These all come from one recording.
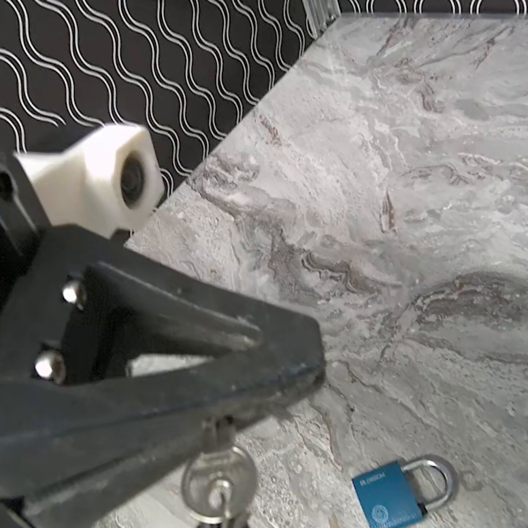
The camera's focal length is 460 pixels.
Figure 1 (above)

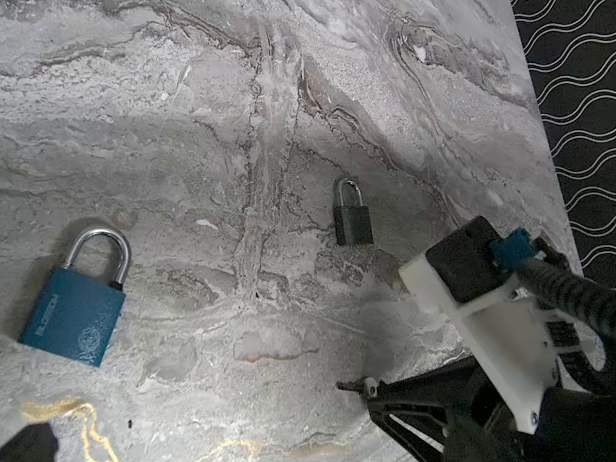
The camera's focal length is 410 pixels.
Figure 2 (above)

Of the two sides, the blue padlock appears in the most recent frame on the left.
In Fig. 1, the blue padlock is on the right.
